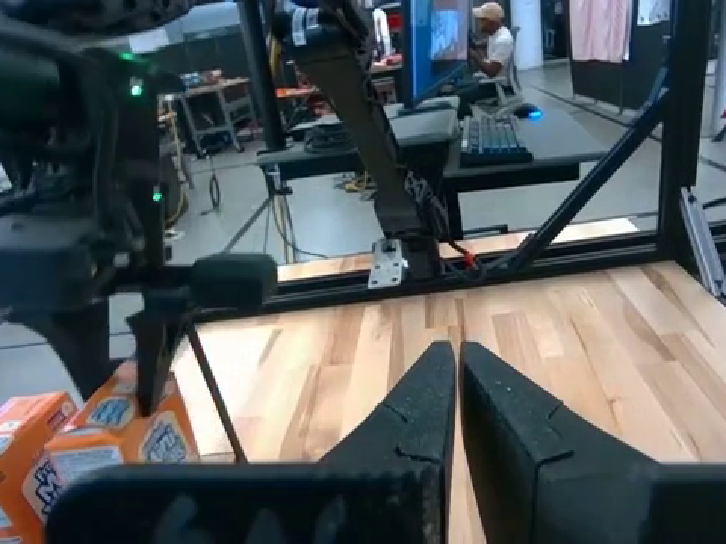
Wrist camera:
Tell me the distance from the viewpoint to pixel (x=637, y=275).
It's 0.644 m away.
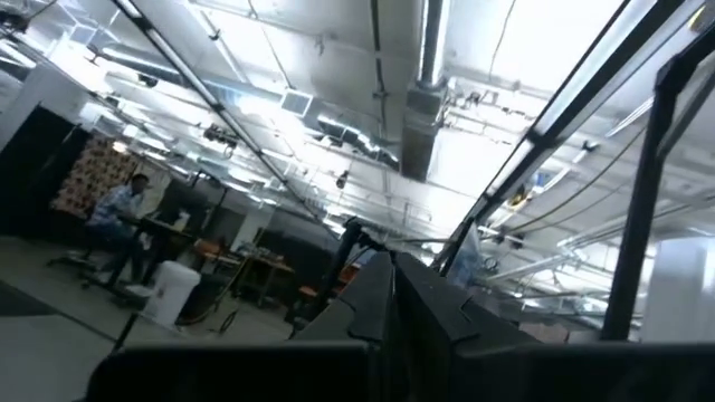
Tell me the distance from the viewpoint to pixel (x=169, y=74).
It's 4.637 m away.
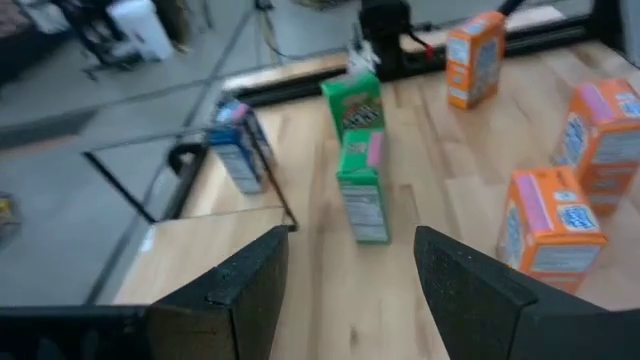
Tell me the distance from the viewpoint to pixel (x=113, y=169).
It's 2.360 m away.
